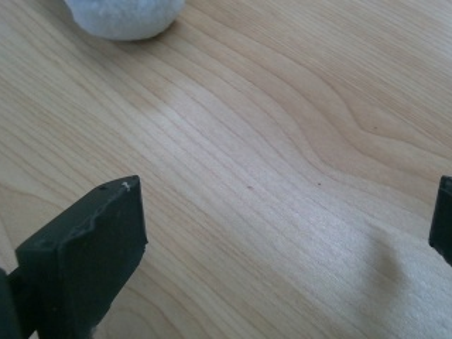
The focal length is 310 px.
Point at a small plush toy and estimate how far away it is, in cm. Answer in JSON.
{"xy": [113, 19], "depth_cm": 13.5}
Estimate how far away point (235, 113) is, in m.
0.142
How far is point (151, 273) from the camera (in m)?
0.114
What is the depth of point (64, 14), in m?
0.173
